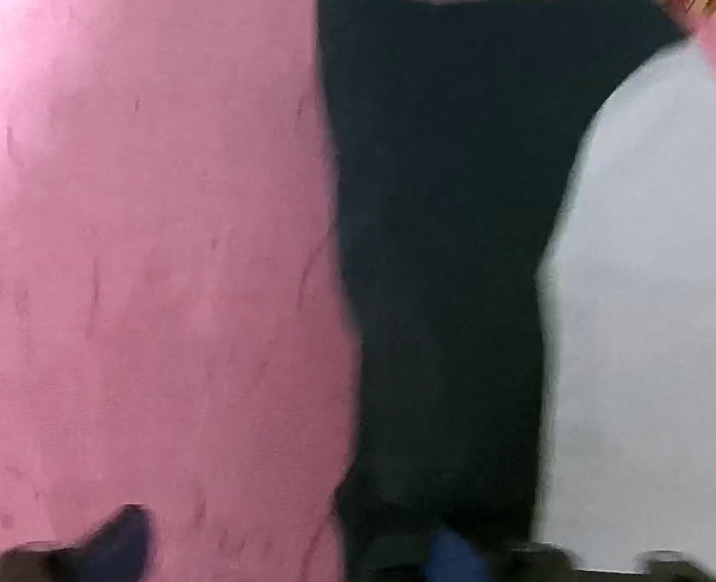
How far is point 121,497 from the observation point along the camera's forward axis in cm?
19.0

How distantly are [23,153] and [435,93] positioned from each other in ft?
0.59

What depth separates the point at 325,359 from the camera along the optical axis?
0.23m

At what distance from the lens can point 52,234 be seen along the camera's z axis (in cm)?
23.8

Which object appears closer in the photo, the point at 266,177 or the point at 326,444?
the point at 326,444

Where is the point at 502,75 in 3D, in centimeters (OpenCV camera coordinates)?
(5.8, -8.6, 24.1)

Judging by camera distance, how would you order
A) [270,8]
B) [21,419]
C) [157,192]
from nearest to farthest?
1. [21,419]
2. [157,192]
3. [270,8]

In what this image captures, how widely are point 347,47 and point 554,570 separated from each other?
217 millimetres

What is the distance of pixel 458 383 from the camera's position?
178 millimetres

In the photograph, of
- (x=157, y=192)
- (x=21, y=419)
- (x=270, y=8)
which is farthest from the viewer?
(x=270, y=8)

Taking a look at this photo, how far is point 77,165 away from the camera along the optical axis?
0.849 ft

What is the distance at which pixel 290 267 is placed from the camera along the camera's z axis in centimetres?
25.0

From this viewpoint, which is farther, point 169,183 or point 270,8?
point 270,8

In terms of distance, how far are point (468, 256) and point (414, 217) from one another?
0.83 inches

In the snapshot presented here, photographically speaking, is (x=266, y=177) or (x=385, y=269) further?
(x=266, y=177)

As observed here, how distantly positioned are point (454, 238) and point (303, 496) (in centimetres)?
9.7

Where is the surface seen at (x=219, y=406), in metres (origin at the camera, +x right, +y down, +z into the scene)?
(-0.047, 0.039, 0.214)

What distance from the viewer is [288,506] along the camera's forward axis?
201mm

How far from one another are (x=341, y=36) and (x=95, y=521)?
0.21 m

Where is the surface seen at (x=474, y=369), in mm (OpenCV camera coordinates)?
(33, 22, 180)

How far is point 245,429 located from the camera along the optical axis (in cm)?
21.2

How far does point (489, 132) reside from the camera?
0.735ft

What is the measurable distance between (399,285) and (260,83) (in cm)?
16.2
